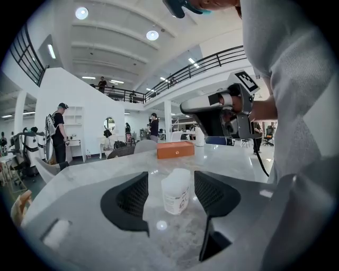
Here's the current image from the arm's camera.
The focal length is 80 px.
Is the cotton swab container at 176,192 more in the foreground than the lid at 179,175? yes
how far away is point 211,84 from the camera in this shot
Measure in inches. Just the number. 89.4
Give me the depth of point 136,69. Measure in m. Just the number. 5.227
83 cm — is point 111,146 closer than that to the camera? no
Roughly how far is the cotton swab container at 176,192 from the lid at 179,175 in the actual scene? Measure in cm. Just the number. 3.8
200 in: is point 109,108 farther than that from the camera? no
